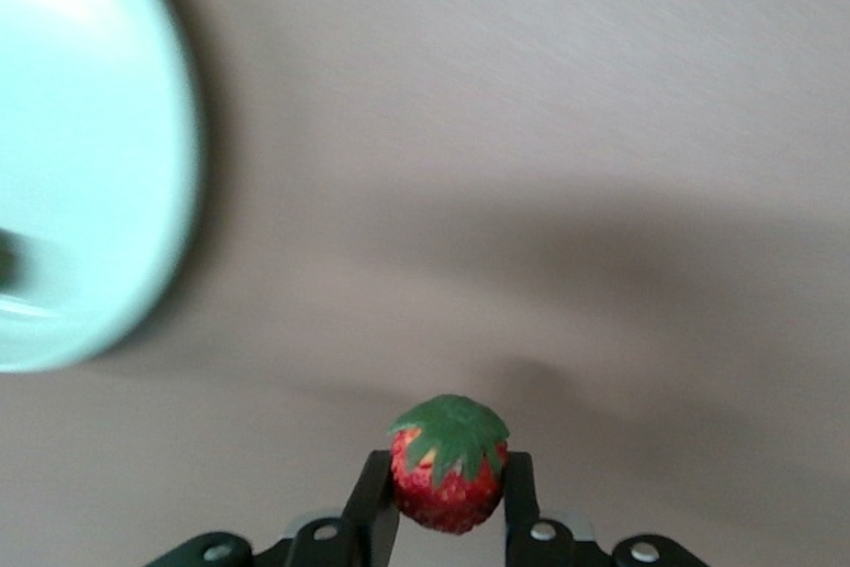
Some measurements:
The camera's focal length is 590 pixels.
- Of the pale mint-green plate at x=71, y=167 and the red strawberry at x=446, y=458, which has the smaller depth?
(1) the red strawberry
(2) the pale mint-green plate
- 1
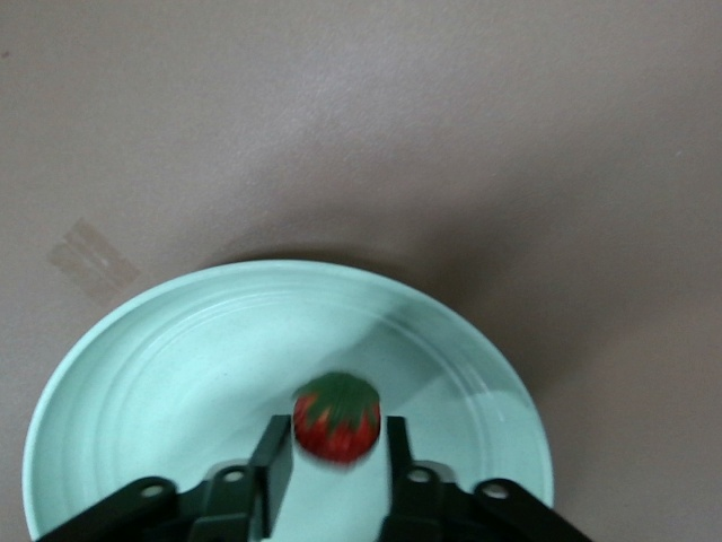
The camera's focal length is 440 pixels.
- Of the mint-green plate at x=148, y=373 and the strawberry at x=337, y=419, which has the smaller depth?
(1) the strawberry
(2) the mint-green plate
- 1
